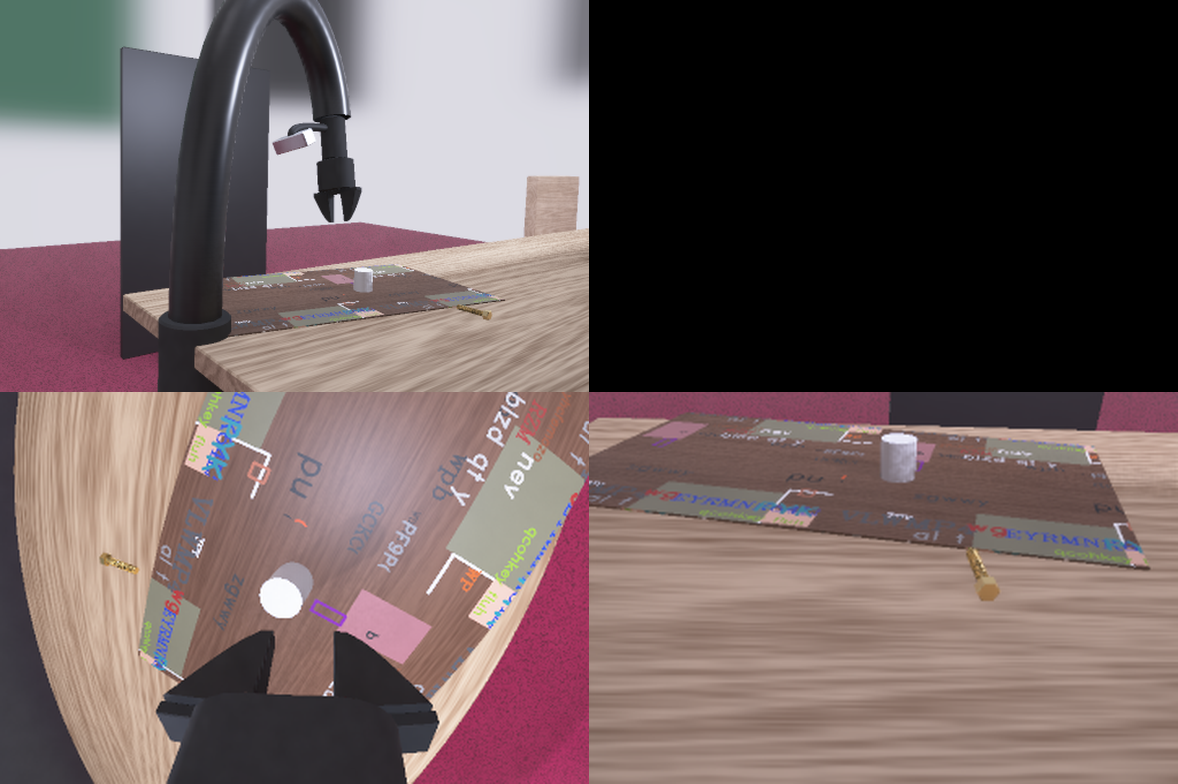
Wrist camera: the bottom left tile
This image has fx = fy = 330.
1. How far is the cylinder laterally from where the fingertips are? Round it. Don't use digits.
left two centimetres
2. Compute the lateral displacement of the bolt from the center of the fingertips. Round it. Don't use digits.
left twenty-one centimetres
3. How much does the wrist need to advance for the fingertips to be even with the cylinder? Round it. Don't use digits.
eight centimetres
4. 8 centimetres forward along the gripper axis — would that still leave it short of the bolt?
yes
